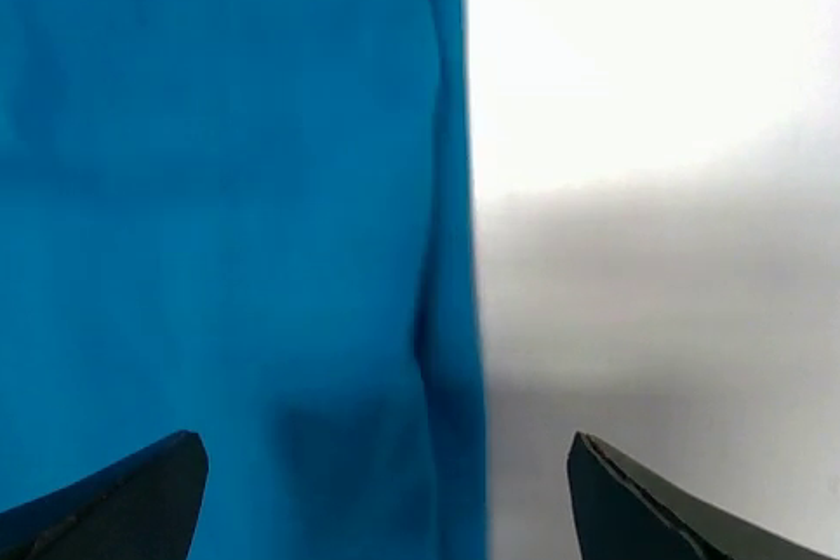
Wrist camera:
In the photo, the blue fabric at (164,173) is found to the left of the gripper.
The approach depth from the fingertips to the blue fabric is about 8.0 cm.
